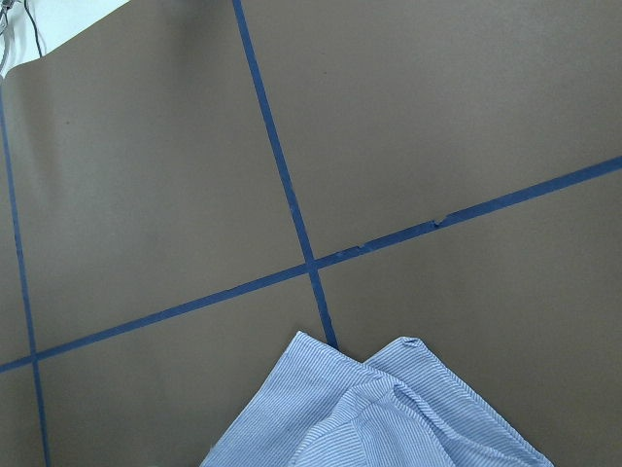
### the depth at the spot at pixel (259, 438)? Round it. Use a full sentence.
In this image, the depth of the spot at pixel (259, 438) is roughly 44 cm.

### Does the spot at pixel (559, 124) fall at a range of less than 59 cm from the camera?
yep

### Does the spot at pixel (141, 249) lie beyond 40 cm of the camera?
yep

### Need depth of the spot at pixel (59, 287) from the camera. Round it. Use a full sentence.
As far as I can tell, the spot at pixel (59, 287) is 57 cm from the camera.

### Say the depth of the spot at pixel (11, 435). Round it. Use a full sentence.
In this image, the depth of the spot at pixel (11, 435) is roughly 58 cm.

